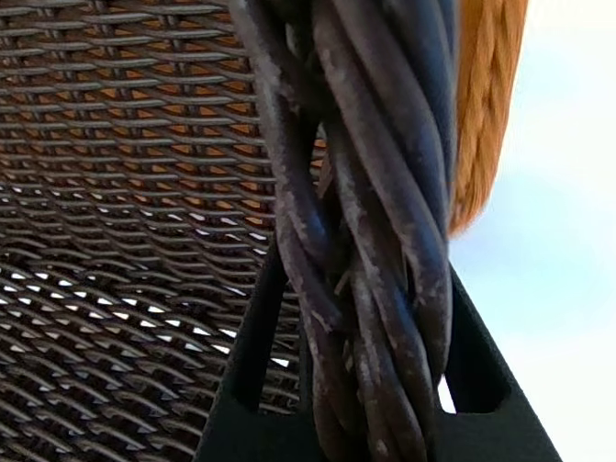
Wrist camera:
pixel 615,341 observed depth = 33.9 cm
pixel 590,335 camera distance = 34.3 cm
depth at pixel 480,233 = 34.4 cm
pixel 567,68 camera range = 30.4 cm
